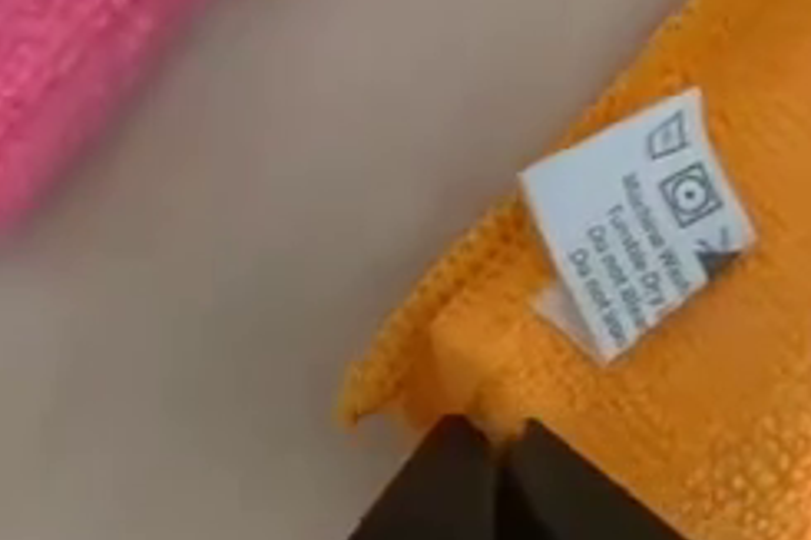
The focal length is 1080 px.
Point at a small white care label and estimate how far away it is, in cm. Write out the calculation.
Pixel: (640, 223)
Edge pixels: (558, 268), (729, 183)
Apparent span = sqrt((729 - 558)**2 + (268 - 183)**2) = 191 px
Actual span ~ 2.1 cm
Depth = focal length * actual span / apparent span = 1080 * 2.1 / 191 = 11.9 cm
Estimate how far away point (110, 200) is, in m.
0.110
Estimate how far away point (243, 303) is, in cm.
11.4
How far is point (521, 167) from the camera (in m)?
0.120
